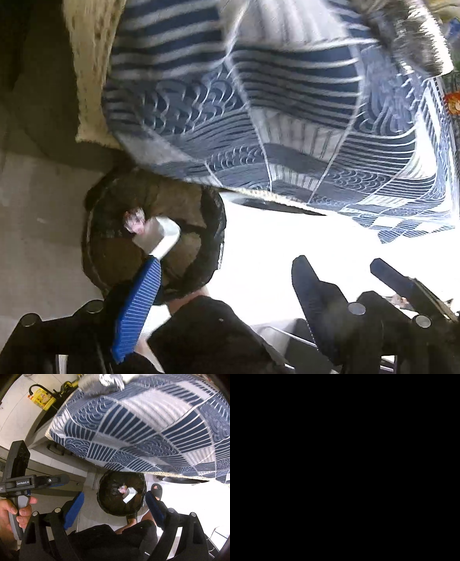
Give me the difference in range between the white paper cup at 163,235 and the black liner at 108,259, the first being farther. Give it in mm.
Answer:
about 89 mm
Find the depth of the surface at 126,179. Give it in mm.
Answer:
about 366 mm
Is it the surface at 271,261 or the crumpled wrapper at 133,219 that's closer to the camera?
Answer:
the crumpled wrapper at 133,219
the surface at 429,145 vs the surface at 48,253, which is further away
Answer:
the surface at 48,253
Please tell me the depth of the surface at 292,120 as seen from the camera. Give it in mm.
Answer:
about 170 mm
I want to know how far the surface at 239,299 is from the camera. Give it in mm.
Answer:
about 1090 mm
Give me the direct distance from the crumpled wrapper at 133,219 to the black liner at 108,259. Give it in mm.
Answer:
about 99 mm
Depth reading at the surface at 201,115? Give it in mm.
Answer:
about 162 mm
